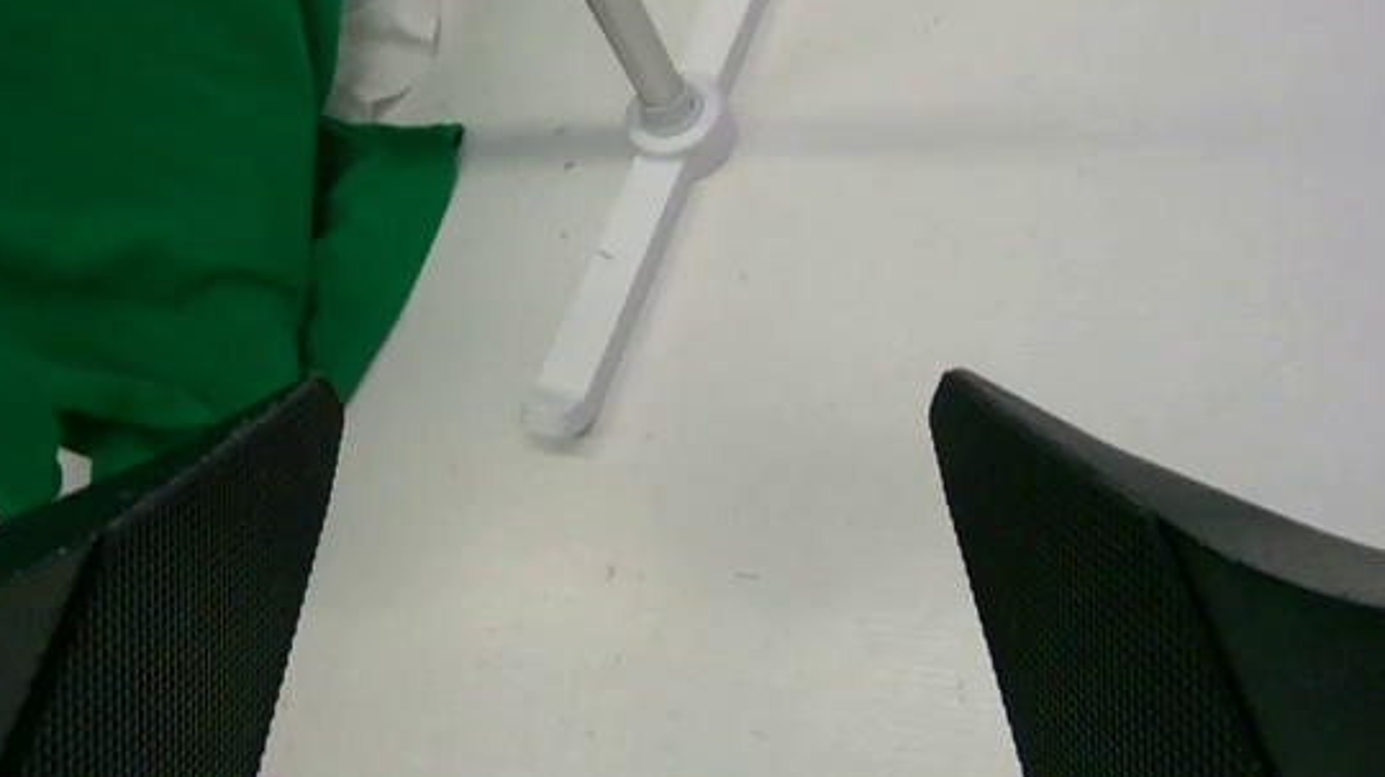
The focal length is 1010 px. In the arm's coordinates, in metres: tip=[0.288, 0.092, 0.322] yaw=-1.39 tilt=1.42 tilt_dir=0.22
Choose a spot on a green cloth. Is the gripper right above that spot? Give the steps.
Green cloth: pixel (93, 226)
Where the gripper would land: (878, 676)
Gap right in the picture ≈ -0.327 m
Gap up in the picture ≈ 0.193 m
Picture right, in the arm's axes = (cos(yaw), sin(yaw)) = (cos(-1.39), sin(-1.39)) = (0.180, -0.984)
Picture up, in the arm's axes = (-sin(yaw), cos(yaw)) = (0.984, 0.180)
Move = gap right · picture right + gap up · picture up = -0.327 · (0.180, -0.984) + 0.193 · (0.984, 0.180) = (0.131, 0.357) m
New position = tip + move = (0.288, 0.092) + (0.131, 0.357) = (0.419, 0.449) m
Length of the move = √(0.131² + 0.357²) = 0.380 m
Lined up (within 0.02 m)? 0.380 ≥ 0.02, so no
